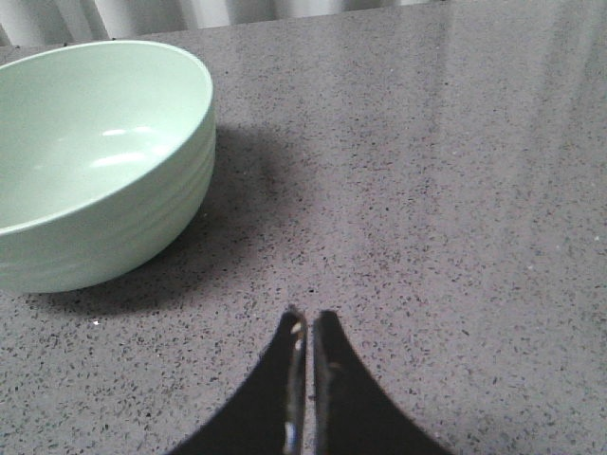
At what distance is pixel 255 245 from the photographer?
1.009 ft

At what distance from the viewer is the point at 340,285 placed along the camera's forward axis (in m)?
0.28

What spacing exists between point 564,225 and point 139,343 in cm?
26.5

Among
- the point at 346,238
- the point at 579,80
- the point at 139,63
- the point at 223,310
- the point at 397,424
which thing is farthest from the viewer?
the point at 579,80

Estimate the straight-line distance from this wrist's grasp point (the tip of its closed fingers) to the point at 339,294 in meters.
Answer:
0.16

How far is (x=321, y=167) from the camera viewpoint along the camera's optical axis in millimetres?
362

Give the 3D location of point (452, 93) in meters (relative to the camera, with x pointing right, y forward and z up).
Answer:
(0.130, 0.417, 0.111)

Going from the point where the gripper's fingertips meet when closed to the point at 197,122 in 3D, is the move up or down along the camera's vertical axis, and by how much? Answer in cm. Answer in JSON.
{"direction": "up", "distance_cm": 8.2}

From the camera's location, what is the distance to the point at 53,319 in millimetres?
280

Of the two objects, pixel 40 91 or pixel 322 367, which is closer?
pixel 322 367

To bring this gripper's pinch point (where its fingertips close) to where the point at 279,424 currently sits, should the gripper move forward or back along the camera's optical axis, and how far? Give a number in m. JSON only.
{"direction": "back", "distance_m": 0.048}

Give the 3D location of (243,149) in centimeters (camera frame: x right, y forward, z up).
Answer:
(-5.4, 39.2, 5.8)

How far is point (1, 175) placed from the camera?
0.33m

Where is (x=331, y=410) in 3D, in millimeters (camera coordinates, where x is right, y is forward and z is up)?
(4, 73, -30)

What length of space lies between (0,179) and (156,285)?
0.471 ft

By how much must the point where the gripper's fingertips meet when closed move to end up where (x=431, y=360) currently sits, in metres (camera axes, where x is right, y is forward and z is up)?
(0.062, 0.120, -0.041)

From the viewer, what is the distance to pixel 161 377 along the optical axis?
0.25 metres

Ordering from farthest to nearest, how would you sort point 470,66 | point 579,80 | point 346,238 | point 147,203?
point 470,66 → point 579,80 → point 346,238 → point 147,203

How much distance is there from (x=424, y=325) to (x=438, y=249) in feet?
0.19

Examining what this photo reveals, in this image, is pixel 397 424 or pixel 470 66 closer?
pixel 397 424

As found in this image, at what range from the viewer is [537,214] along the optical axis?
0.990 ft

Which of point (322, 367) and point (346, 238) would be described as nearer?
point (322, 367)

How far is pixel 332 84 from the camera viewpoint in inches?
17.88

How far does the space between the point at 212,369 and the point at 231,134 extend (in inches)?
8.83

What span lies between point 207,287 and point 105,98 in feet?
0.57

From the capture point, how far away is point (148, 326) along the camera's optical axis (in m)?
0.27

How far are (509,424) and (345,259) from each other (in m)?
0.12
